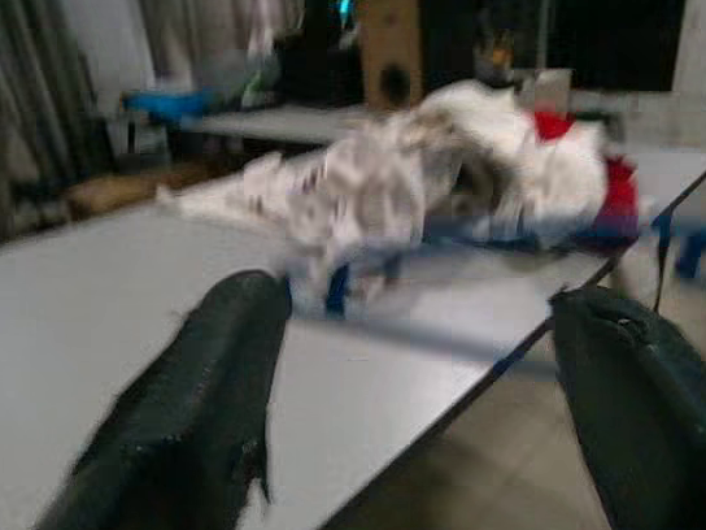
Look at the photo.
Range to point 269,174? The depth is 0.785 m.
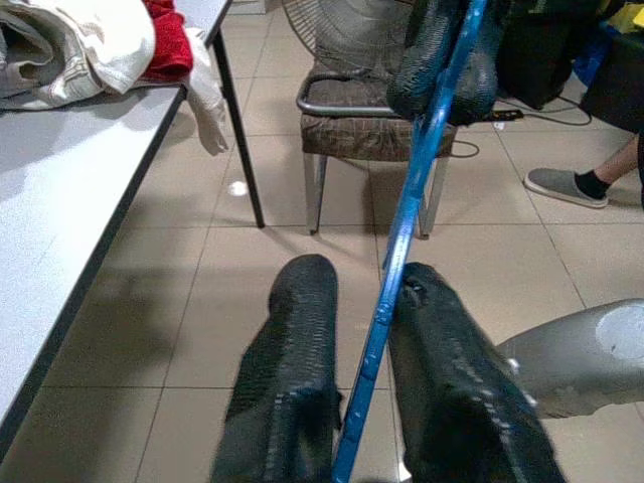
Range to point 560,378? The depth is 0.364 m.
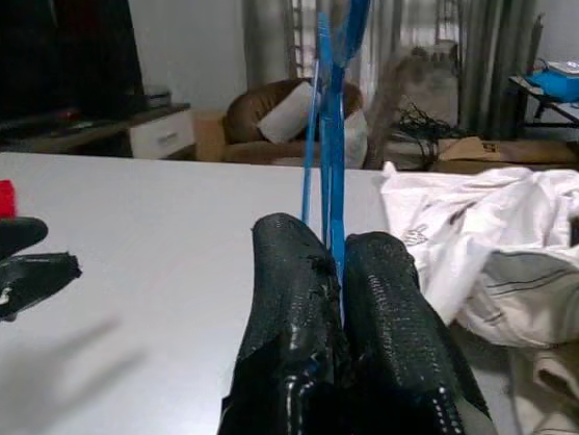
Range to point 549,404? The depth is 0.260 m.
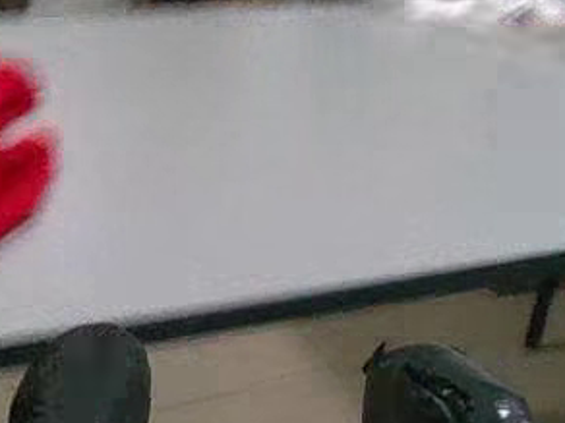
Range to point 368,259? The depth is 0.368 m.
